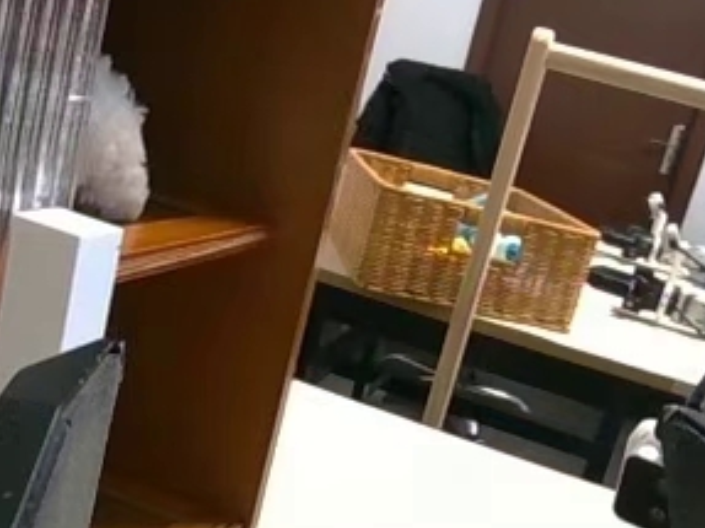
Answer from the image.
Which is the more faraway one, point (x=571, y=327) or point (x=657, y=310)?
Answer:
Between point (x=657, y=310) and point (x=571, y=327), the one that lies farther from the camera is point (x=657, y=310).
How far does point (x=399, y=266) lie from the point of view of this shot?
Answer:
Seen from the camera, point (x=399, y=266) lies at a depth of 1.134m.
distance camera point (x=386, y=200)
Answer:
The depth at point (x=386, y=200) is 1.114m.
